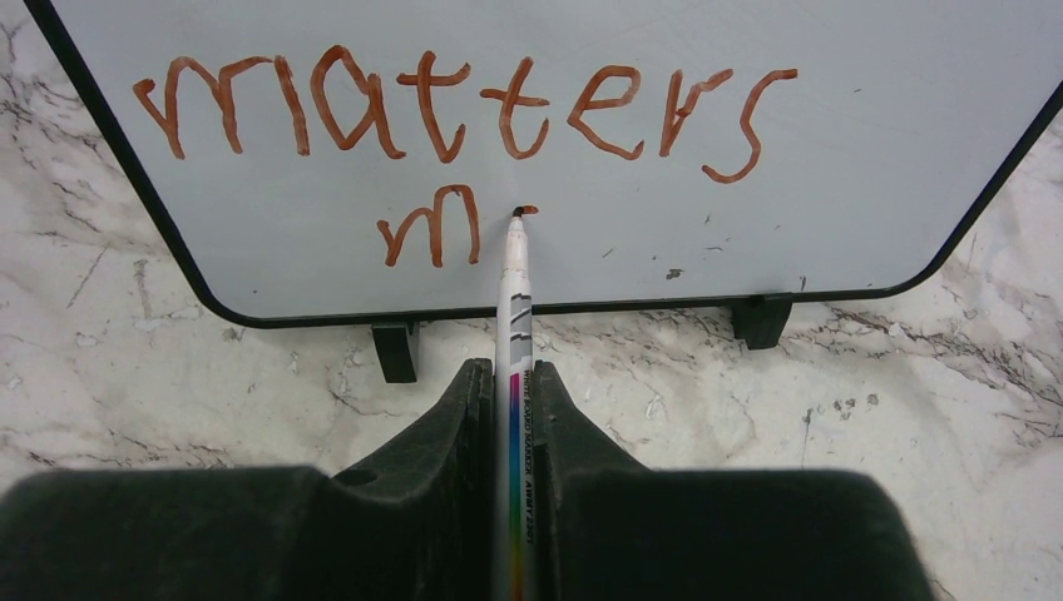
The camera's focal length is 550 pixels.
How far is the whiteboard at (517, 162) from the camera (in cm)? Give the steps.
Real size ≈ 29.2 cm
Edge pixels: (123, 162), (1004, 162)
Size in pixels = 1004 − 123 = 881 px
Depth = focal length × real size ÷ size in pixels = 550 × 29.2 ÷ 881 = 18.2 cm
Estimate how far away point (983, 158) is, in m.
0.192
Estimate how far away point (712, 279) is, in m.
0.221
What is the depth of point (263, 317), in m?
0.212
